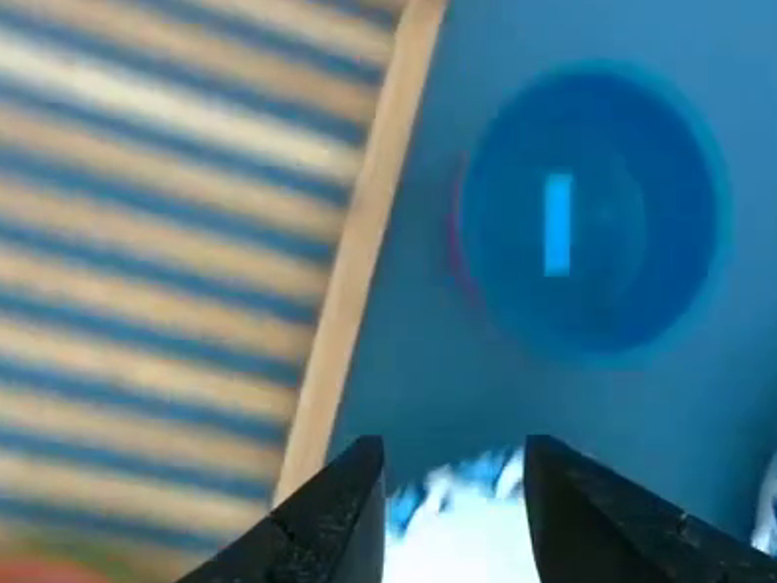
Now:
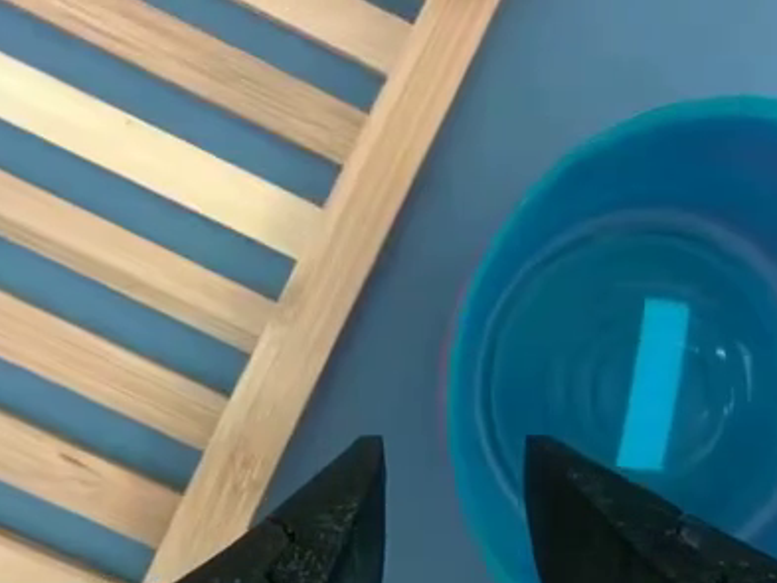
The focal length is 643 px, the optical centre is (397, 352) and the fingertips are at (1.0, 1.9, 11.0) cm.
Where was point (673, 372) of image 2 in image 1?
[566, 218]
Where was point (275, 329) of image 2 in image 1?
[350, 229]
